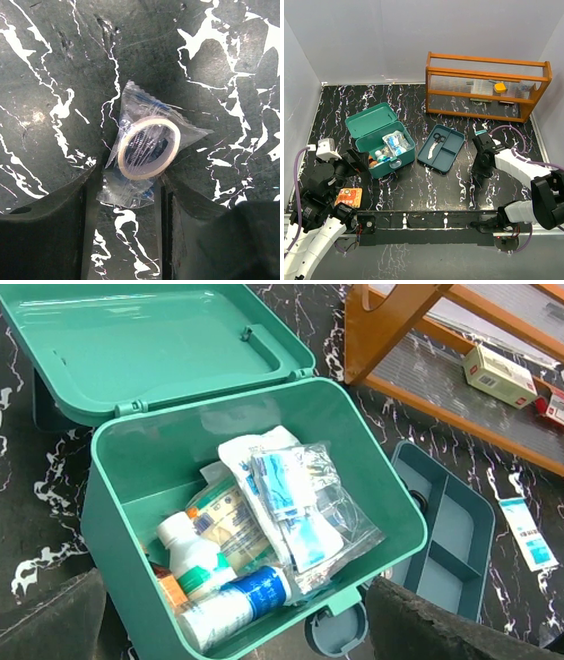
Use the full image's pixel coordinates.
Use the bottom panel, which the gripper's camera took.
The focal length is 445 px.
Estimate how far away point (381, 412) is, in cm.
56.9
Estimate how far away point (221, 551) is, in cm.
36.5
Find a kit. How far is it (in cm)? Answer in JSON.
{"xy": [128, 538], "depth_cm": 24.6}
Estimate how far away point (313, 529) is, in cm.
35.5
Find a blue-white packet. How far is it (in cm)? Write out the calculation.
Pixel: (527, 532)
Endpoints: (508, 498), (545, 569)
Size in the image = sqrt((545 - 508)**2 + (569 - 498)**2) = 80 px
Real size ~ 10.5 cm
Distance = focal length * real size / size in the image = 445 * 10.5 / 80 = 58.4 cm
